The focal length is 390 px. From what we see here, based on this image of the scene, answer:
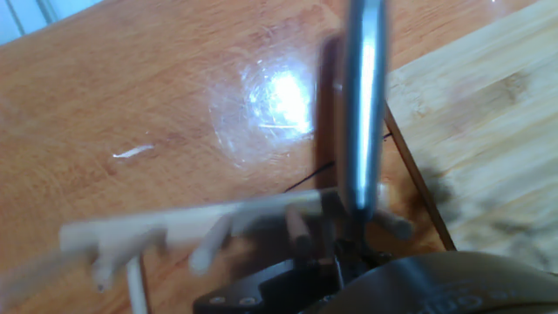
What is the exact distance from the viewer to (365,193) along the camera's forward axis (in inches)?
6.95

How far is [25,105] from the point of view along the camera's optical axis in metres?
0.268

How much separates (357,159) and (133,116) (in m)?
0.168

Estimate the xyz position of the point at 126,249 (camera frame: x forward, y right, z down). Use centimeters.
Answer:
(26.7, -10.6, 6.1)

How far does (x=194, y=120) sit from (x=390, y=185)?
0.144 metres

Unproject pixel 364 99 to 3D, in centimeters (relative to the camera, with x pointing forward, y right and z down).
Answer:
(17.8, 3.6, -2.6)

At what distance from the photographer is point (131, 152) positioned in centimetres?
27.2

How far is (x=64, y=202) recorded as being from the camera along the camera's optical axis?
0.270 metres

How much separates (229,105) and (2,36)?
0.528 feet

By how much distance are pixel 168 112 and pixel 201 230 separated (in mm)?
85

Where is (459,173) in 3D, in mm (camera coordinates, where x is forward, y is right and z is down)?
(262, 116, 10)

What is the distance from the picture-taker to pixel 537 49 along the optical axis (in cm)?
26.3

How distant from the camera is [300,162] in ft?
0.906

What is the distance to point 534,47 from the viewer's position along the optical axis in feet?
0.863

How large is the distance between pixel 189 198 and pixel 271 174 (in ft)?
0.194

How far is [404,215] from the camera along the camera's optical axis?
0.278 meters

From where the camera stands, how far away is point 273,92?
27.5cm

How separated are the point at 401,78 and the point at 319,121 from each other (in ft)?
0.201
